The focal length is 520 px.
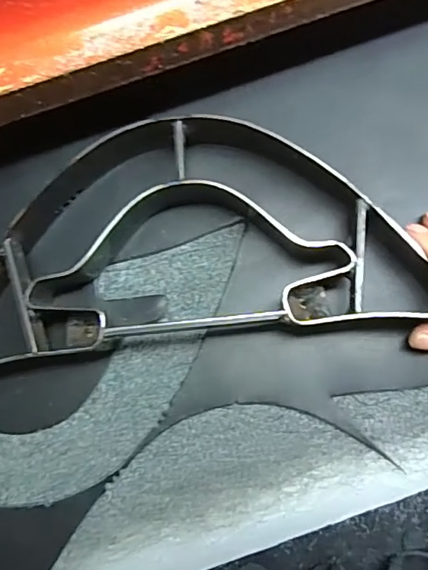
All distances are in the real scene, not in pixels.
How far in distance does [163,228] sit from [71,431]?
12.4 cm

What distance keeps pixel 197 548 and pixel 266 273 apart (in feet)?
0.501

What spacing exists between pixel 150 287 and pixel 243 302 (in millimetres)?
54

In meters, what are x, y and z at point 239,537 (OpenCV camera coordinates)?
(0.015, 0.135, 0.274)

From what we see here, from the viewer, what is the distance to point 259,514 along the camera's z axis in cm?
27.4

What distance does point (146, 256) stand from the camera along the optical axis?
303 mm

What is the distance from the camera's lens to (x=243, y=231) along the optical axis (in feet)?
0.989

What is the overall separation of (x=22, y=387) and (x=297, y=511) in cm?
16.5

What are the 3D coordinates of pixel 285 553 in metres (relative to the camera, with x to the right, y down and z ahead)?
(0.043, 0.158, 0.301)

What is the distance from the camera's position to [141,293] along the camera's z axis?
30.0cm

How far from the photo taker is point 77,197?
309 mm

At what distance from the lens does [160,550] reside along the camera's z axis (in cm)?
27.7

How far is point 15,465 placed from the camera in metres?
0.292

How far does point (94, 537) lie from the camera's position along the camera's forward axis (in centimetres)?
28.0

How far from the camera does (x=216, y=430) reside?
0.284 m

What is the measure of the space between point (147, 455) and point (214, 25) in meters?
0.224

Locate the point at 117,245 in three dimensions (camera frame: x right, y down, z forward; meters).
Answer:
(-0.054, -0.023, 0.304)
